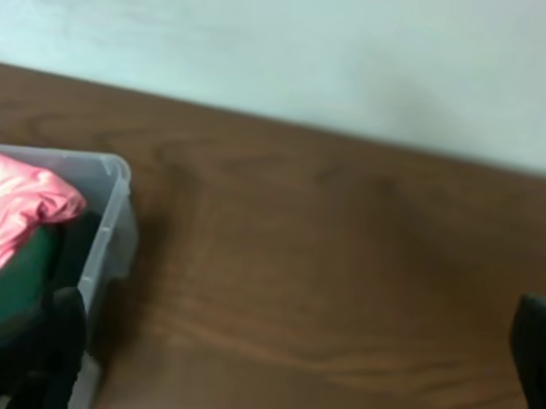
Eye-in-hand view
What's the approach-axis offset to the container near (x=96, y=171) from the fingertips? Measure in m.

0.352 m forward.

Would the gripper have to move left or right to meet the container?

left

